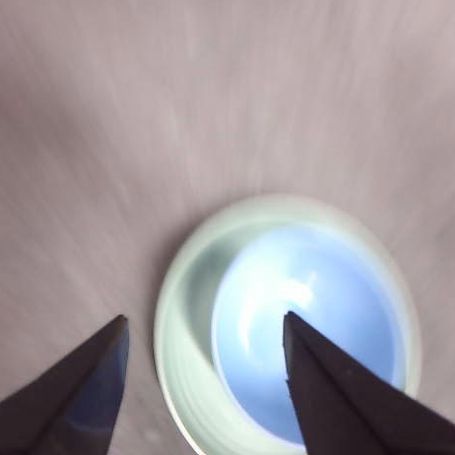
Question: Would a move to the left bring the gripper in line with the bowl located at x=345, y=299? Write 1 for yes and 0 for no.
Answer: 0

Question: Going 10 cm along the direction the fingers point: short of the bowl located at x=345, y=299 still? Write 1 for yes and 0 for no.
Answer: 1

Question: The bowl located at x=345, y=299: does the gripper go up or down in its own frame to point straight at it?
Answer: down

